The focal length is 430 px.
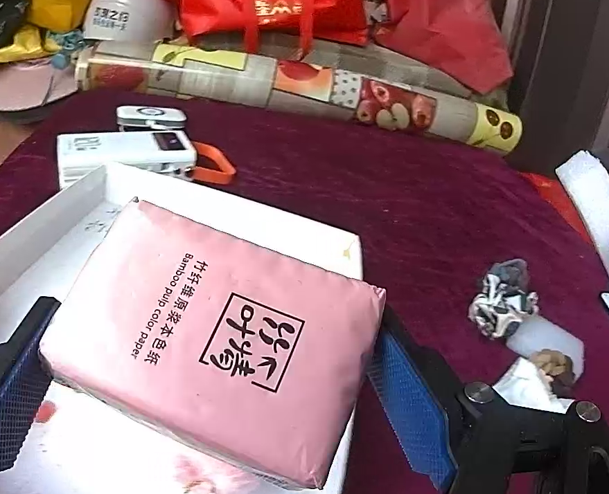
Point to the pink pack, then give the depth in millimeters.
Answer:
[216, 339], 90 millimeters

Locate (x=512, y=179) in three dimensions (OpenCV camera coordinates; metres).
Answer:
(0.402, -0.114, 0.740)

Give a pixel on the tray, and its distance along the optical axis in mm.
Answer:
[50,229], 296 mm

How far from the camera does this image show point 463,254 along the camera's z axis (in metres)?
0.48

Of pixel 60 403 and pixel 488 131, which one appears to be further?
pixel 488 131

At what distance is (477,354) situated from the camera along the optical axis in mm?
346

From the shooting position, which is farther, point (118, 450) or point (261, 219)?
point (261, 219)

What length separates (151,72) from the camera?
63.3cm

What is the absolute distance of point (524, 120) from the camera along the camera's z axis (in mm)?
899

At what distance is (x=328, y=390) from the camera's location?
0.295 feet

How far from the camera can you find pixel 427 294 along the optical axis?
39.9cm

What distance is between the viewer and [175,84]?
0.65 m

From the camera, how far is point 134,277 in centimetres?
9.2

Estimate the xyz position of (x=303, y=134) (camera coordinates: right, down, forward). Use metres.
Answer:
(0.002, -0.173, 0.646)

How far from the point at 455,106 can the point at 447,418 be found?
32.21 inches

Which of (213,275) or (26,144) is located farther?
(26,144)

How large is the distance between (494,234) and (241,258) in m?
0.52

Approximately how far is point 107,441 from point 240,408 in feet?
0.54

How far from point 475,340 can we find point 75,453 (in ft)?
1.07
